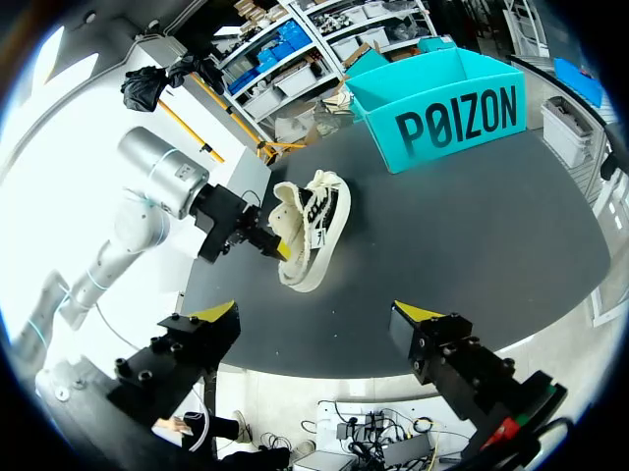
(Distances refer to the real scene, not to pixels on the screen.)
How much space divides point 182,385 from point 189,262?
5.533 feet

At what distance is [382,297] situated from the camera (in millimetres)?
295

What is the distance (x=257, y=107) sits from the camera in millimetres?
1972

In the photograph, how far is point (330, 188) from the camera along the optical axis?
0.406 m

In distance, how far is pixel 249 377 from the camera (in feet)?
3.723

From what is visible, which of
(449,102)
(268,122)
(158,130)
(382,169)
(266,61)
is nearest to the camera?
(449,102)

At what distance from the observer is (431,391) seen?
1.971ft

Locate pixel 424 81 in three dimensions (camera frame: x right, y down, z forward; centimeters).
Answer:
(32.1, -44.9, 42.5)

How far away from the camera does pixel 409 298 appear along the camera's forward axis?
0.270 meters

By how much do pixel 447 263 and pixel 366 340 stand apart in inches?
6.60

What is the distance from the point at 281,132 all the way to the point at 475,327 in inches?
107.11

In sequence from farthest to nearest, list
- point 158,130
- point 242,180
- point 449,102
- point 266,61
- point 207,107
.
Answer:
point 207,107 → point 266,61 → point 158,130 → point 242,180 → point 449,102

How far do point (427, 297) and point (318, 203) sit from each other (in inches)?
9.49

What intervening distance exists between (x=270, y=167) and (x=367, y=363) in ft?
2.321

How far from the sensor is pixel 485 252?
9.14 inches

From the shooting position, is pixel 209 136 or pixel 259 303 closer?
pixel 259 303

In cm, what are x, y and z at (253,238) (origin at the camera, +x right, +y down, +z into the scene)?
(-10.7, 0.9, 34.2)

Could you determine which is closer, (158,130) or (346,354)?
(346,354)

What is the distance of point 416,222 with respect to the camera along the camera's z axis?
1.073 feet

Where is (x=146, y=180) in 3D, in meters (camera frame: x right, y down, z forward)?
(-0.255, -0.081, 0.227)

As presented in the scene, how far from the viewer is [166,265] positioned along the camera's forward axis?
1.251 metres

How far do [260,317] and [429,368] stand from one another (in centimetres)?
40.0

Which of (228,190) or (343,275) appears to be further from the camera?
(343,275)
